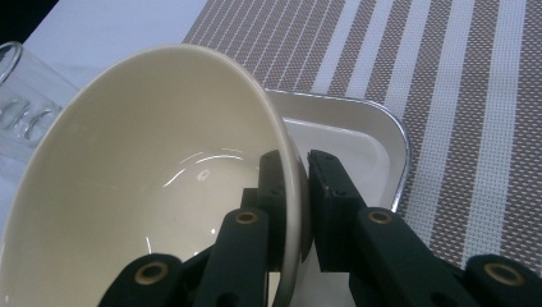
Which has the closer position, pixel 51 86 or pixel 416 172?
pixel 416 172

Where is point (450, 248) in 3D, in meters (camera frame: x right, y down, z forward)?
(0.073, 0.038, 0.110)

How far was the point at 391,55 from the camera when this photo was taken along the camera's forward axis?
0.539 ft

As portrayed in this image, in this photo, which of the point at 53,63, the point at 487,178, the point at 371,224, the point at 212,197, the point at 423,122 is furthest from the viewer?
the point at 53,63

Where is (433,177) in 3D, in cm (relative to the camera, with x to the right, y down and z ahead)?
(7.4, 1.0, 12.5)

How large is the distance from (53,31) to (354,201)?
1.822ft

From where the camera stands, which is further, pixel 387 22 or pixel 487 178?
pixel 387 22

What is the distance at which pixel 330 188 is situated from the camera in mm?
77

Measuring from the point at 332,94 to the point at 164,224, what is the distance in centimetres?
12.9

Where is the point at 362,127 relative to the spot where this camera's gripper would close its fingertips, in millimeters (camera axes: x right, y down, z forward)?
(39, -23, 32)

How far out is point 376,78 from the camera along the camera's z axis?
0.16 meters

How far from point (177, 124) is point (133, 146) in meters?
0.03

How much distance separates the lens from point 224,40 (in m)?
0.24

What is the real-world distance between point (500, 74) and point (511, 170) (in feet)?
0.17

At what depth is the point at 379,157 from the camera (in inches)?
5.36

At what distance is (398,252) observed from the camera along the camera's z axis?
0.190 ft

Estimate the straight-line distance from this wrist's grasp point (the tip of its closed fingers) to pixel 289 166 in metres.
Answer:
0.03

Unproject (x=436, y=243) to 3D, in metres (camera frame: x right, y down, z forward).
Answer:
(0.068, 0.037, 0.113)

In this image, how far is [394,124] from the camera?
12.5 cm

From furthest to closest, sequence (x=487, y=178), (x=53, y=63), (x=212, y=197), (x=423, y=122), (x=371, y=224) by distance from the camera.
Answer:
(x=53, y=63) → (x=212, y=197) → (x=423, y=122) → (x=487, y=178) → (x=371, y=224)

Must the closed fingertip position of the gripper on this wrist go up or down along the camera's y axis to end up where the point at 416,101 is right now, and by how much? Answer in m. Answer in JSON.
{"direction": "up", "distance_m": 0.036}

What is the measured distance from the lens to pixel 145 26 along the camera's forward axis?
0.32m

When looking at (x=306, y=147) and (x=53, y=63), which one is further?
(x=53, y=63)

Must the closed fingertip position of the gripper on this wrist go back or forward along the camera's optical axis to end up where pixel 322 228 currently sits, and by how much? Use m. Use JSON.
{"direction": "back", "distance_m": 0.036}

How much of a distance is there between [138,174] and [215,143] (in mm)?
51

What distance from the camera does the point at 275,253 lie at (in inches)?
2.94

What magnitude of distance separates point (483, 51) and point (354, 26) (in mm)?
77
